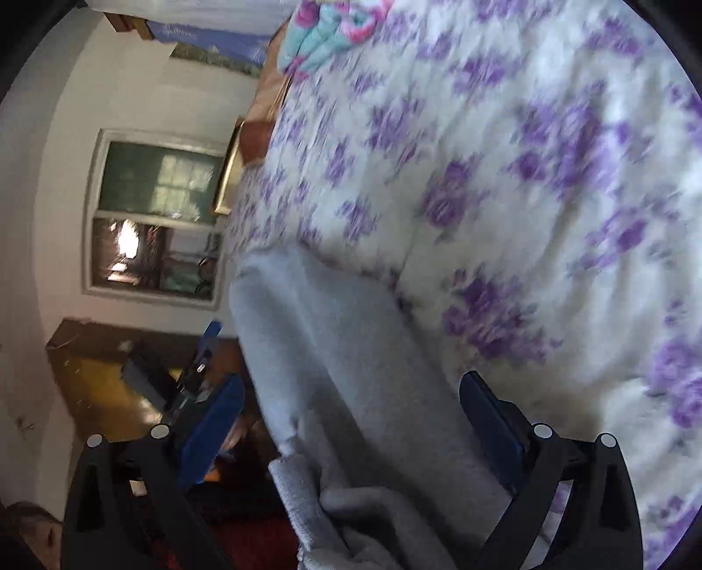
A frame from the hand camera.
The additional distance from the camera to the surface at (145,280), beyond the surface at (368,158), is 58.9in.
Of the pair the surface at (172,314) and the surface at (463,364), the one farther out is the surface at (172,314).
From the viewpoint of this photo, the surface at (204,453) is 2.7in away.
The estimated depth of the surface at (485,204) from the camera is 4.8in.
A straight line from the surface at (368,158) to the surface at (463,364) would be 7.3in long.
